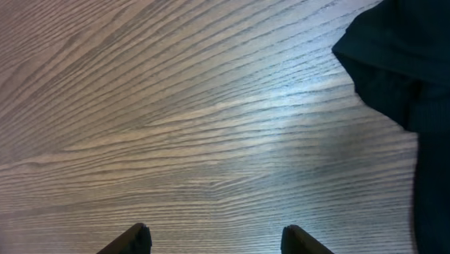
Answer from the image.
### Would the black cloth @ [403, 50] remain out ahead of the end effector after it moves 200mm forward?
No

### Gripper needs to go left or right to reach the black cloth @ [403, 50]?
Confirmed: right.

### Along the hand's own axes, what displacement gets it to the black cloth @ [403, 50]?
It's 122mm right, 56mm up and 106mm forward in the gripper's frame.

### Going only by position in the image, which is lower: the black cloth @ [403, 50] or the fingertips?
In the image, the fingertips appear lower than the black cloth @ [403, 50].

